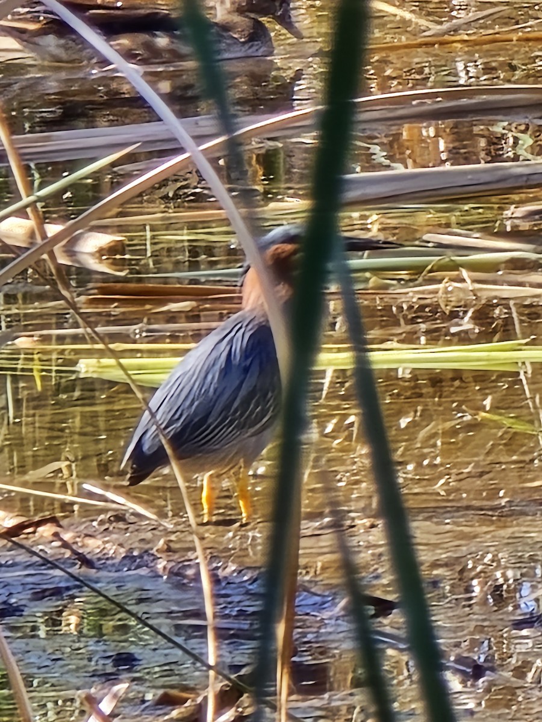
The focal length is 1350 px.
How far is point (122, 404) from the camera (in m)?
1.207
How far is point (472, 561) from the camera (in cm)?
101.5
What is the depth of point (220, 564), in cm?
103.6
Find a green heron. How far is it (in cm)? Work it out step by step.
Pixel: (221, 390)
Edge pixels: (184, 473), (299, 228)
Size in the image = √((299 - 184)² + (473 - 228)²) = 271 px
Real size ≈ 22.0 cm
Distance from the camera = focal length × real size / size in the image = 1350 × 22.0 / 271 = 109.6 cm
